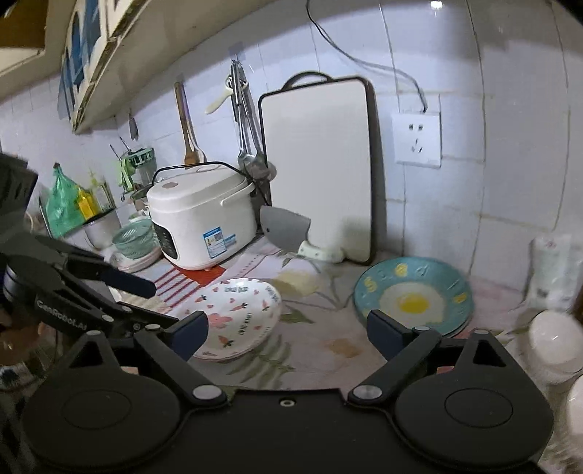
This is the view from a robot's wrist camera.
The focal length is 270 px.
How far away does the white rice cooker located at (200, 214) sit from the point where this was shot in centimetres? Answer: 57.0
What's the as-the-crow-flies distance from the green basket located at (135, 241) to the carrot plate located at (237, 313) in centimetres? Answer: 44.6
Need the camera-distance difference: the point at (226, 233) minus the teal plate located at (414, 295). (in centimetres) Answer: 21.0
